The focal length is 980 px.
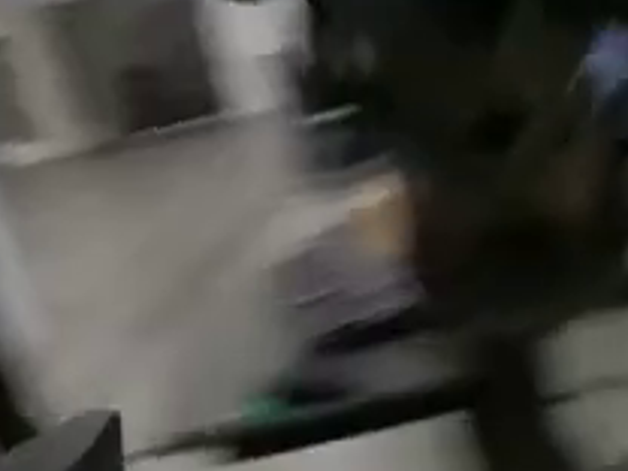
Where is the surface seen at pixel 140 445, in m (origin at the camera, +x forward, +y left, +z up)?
(3.302, 0.596, -0.719)

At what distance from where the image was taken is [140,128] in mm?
5747

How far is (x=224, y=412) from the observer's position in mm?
1108

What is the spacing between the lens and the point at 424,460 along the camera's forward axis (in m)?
2.796

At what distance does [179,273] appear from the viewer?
492.0cm

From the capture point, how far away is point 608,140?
0.897 ft

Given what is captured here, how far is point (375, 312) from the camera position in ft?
4.096

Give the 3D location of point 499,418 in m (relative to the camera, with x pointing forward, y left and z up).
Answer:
(0.639, -0.121, -0.121)

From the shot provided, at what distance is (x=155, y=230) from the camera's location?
538.3 centimetres

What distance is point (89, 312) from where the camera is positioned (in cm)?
471.1

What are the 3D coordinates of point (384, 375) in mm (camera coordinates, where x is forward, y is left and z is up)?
(1123, -81, -163)

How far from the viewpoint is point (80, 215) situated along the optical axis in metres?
5.570
